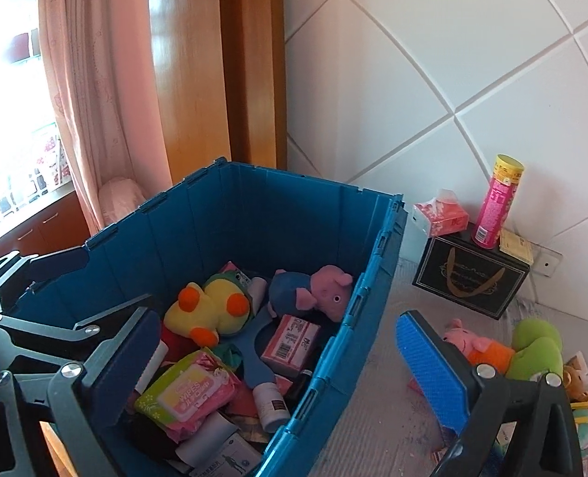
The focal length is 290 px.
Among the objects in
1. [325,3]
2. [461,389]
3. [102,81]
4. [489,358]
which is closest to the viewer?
[461,389]

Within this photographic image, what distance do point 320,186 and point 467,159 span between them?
1.272 feet

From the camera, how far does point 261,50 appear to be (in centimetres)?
58.0

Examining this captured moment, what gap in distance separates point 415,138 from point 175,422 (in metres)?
0.759

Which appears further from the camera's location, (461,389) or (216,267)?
(216,267)

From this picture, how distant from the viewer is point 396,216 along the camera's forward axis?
1.425ft

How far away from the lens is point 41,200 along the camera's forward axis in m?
1.068

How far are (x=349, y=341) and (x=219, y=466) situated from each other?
1.010ft

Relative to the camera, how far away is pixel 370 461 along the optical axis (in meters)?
0.371

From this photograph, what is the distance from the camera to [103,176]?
1.200 metres

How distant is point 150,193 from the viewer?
4.496 feet

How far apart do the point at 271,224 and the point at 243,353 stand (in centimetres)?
28.8

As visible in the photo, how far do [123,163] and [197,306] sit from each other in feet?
3.991

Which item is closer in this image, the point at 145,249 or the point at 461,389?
the point at 461,389

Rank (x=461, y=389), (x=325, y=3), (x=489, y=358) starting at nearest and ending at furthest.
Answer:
(x=461, y=389) < (x=489, y=358) < (x=325, y=3)

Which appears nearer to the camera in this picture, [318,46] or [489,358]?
[489,358]

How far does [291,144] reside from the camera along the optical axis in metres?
0.813

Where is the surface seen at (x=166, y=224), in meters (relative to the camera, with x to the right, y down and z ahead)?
(-0.236, -0.026, 0.490)

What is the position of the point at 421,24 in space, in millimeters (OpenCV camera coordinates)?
(301, -480, 461)

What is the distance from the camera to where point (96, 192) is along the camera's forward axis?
3.523 feet

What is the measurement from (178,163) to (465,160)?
0.861m

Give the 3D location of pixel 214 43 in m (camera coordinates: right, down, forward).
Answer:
(-0.190, -0.486, 0.566)

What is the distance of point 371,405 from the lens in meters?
0.464
